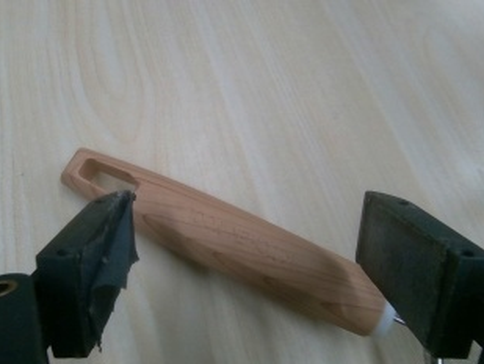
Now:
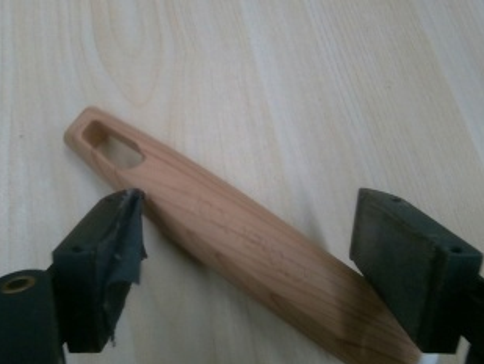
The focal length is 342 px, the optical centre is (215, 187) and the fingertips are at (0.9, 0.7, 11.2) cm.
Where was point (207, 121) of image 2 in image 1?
[187, 152]
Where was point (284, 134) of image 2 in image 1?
[253, 160]
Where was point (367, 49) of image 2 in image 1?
[315, 87]
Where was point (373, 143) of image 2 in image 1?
[327, 164]
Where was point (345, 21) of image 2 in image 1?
[295, 65]
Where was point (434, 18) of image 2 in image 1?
[365, 60]
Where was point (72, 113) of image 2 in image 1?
[68, 153]
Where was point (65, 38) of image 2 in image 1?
[56, 87]
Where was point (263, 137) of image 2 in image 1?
[236, 163]
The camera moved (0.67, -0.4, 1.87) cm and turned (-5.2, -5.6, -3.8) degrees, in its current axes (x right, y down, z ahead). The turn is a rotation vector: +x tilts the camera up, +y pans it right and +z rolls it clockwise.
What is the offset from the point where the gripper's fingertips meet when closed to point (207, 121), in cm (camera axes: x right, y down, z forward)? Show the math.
Match in image 1: (187, 152)
Lens distortion: small
Without the rotation = (187, 152) rotated by (5.2, 5.6, 3.8) degrees = (224, 120)
Shift in x = 224 - 207 = 17 px
Pixels from centre = 224 - 215 = 9 px
Depth = (focal length * move right - pixels from centre * move ahead) / shift = (342 * 0.67 - 9 * 1.87) / 17 = (229.14 - 16.83) / 17 = 212.31 / 17 = 12.5 cm
Right of the camera = (x - centre x) * depth / focal length = (207 - 215) * 12.5 / 342 = -0.3 cm
Down from the camera = (y - centre y) * depth / focal length = (121 - 187) * 12.5 / 342 = -2.4 cm
Offset = (right, down, depth) - fingertips = (-0.3, -2.4, 12.5) - (0.9, 0.7, 11.2) = (-1.2, -3.1, 1.3) cm
Is that point where the fingertips would close? no
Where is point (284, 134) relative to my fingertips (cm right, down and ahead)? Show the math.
Match in image 1: (253, 160)
Lens distortion: small
Without the rotation = (253, 160) rotated by (5.2, 5.6, 3.8) degrees = (291, 132)
Shift in x = 291 - 284 = 7 px, too small to triangulate
Estimated depth: about 12.7 cm
Right of the camera = (x - centre x) * depth / focal length = (284 - 215) * 12.7 / 342 = 2.6 cm
Down from the camera = (y - centre y) * depth / focal length = (134 - 187) * 12.7 / 342 = -2.0 cm
Offset = (right, down, depth) - fingertips = (2.6, -2.0, 12.7) - (0.9, 0.7, 11.2) = (1.7, -2.7, 1.5) cm
Is that point where the fingertips would close? no
